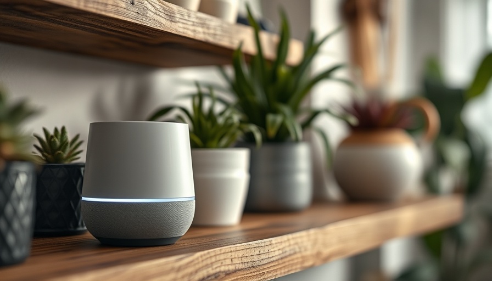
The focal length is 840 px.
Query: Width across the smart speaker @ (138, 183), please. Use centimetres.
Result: About 9.9 centimetres
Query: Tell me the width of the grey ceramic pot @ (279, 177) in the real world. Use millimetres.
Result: About 94 millimetres
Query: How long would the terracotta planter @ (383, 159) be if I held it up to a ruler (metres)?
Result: About 0.184 metres
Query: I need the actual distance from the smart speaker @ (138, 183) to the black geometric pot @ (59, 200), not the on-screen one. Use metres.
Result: About 0.113 metres
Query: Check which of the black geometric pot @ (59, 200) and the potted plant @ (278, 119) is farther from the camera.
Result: The potted plant
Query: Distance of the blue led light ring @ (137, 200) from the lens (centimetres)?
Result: About 75.5 centimetres
